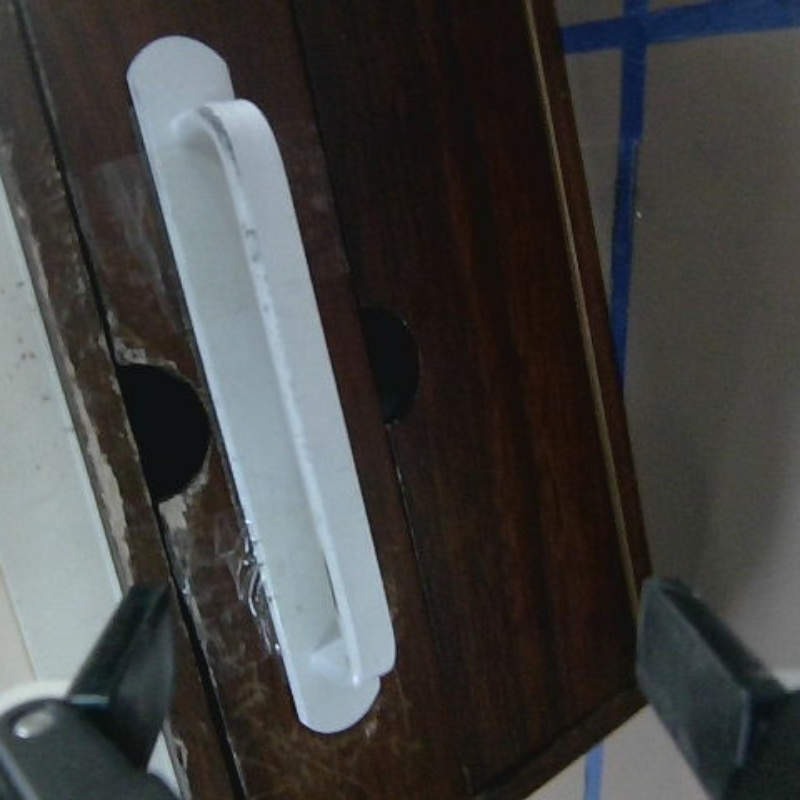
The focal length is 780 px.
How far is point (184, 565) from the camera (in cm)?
21.7
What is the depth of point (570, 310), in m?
0.293
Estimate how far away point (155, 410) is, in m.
0.214
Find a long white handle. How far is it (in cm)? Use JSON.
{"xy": [210, 142], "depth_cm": 19.8}
